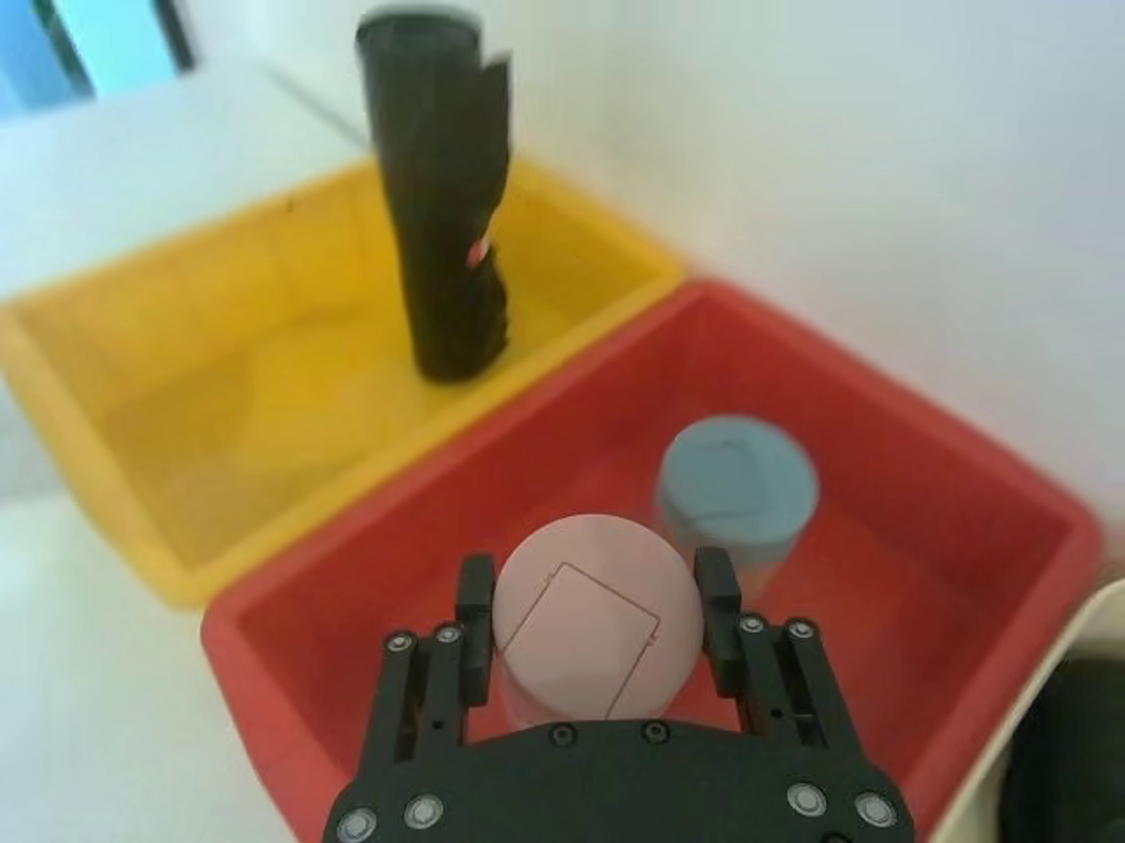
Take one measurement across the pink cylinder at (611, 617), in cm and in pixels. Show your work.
Physical size ≈ 4.7 cm
Endpoints: (493, 617), (702, 617)
Apparent size = 702 - 493 = 209 px
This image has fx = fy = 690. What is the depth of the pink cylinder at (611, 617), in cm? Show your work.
Distance from the camera = focal length × physical size / apparent size = 690 × 4.7 / 209 = 15.5 cm
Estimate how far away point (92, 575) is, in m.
0.320
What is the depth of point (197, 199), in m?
0.541
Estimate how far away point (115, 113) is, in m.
0.598
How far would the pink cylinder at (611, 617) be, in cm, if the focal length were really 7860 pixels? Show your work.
Distance from the camera = focal length × physical size / apparent size = 7860 × 4.7 / 209 = 176.8 cm
